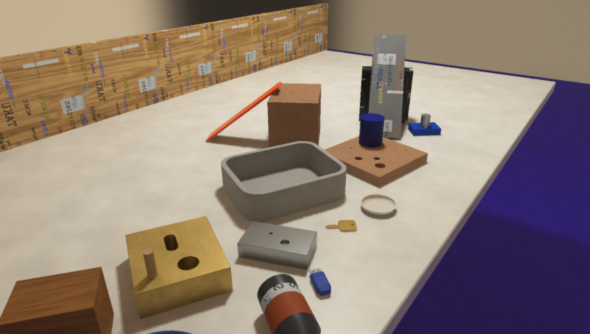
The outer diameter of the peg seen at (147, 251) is 1 centimeter.
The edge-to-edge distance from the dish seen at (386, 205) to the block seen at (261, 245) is 11 centimeters.
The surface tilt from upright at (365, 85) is 0°.
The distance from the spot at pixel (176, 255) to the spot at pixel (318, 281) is 17 centimeters.
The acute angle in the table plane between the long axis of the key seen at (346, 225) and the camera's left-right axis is 3°.
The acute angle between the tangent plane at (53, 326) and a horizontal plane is 90°.
